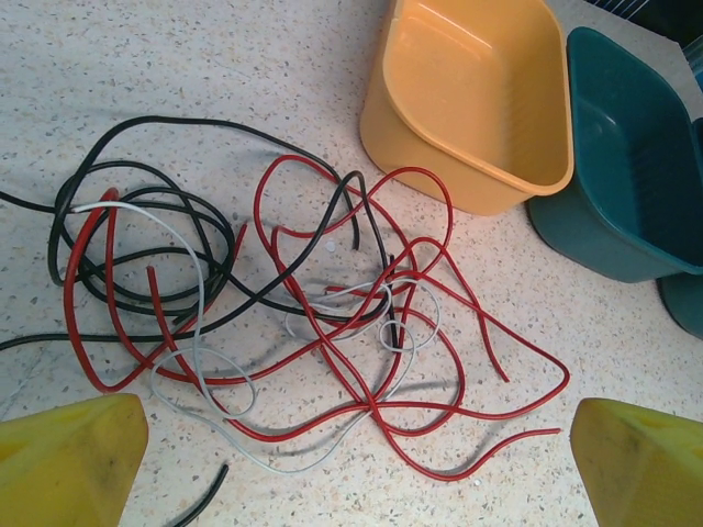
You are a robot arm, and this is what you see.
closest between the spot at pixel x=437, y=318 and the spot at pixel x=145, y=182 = spot at pixel x=145, y=182
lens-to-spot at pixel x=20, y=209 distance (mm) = 216
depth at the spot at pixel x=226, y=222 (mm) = 247
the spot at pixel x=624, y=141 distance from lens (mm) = 481
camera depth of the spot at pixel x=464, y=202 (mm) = 325
